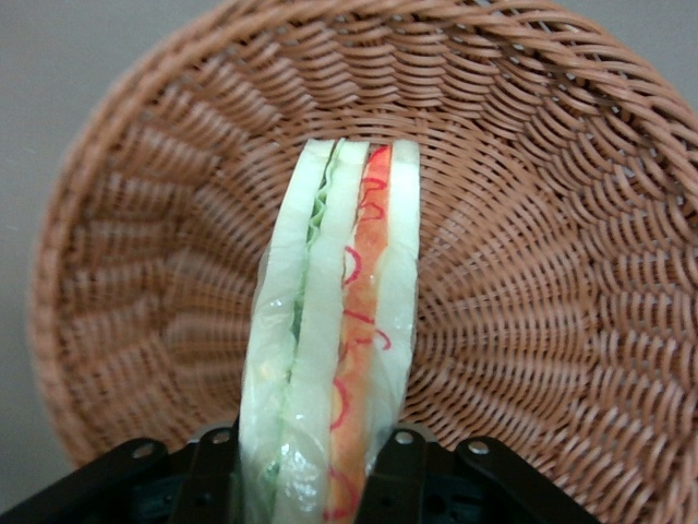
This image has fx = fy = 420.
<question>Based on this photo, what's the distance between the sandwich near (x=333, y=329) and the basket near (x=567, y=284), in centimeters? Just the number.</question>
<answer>13.1</answer>
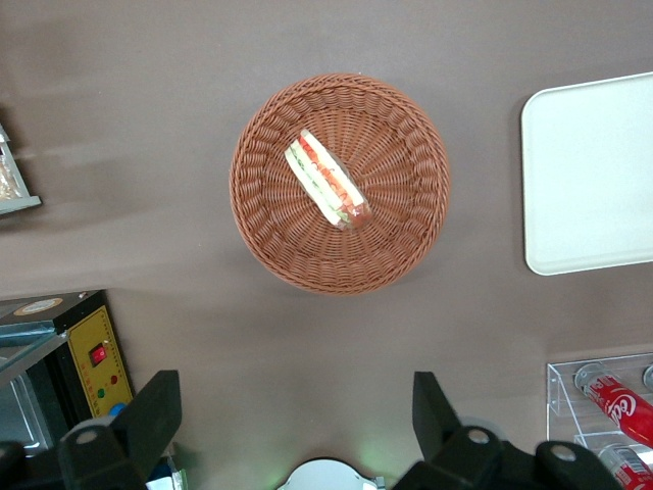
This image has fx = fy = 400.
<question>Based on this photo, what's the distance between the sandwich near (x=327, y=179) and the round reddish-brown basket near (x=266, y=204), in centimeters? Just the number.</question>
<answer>13.3</answer>
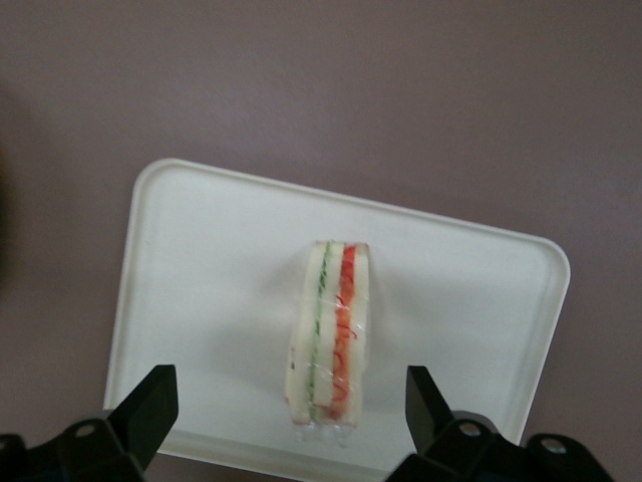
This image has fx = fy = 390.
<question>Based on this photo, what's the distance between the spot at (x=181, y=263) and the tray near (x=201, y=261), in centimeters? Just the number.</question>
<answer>1.8</answer>
